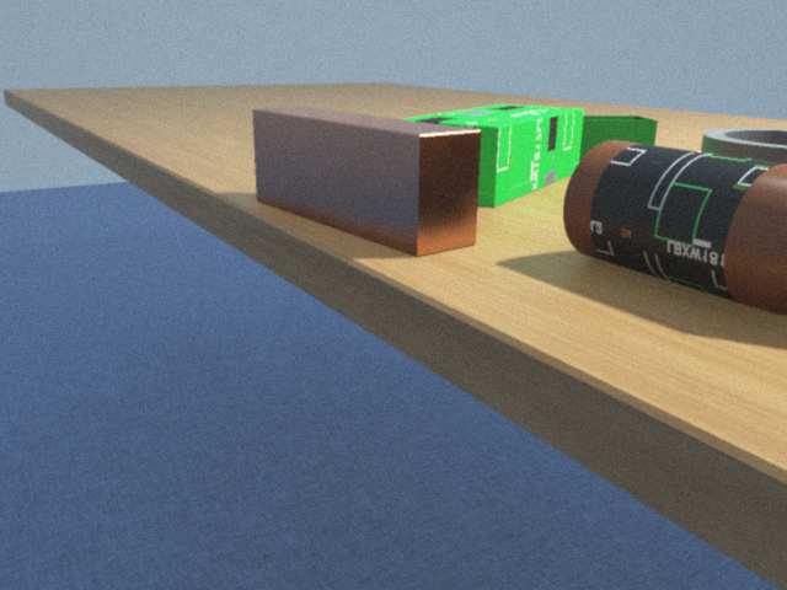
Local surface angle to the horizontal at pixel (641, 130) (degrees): 90
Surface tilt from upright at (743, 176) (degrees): 59
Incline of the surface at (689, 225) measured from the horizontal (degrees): 81
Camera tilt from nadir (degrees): 71
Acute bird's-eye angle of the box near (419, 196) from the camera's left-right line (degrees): 52
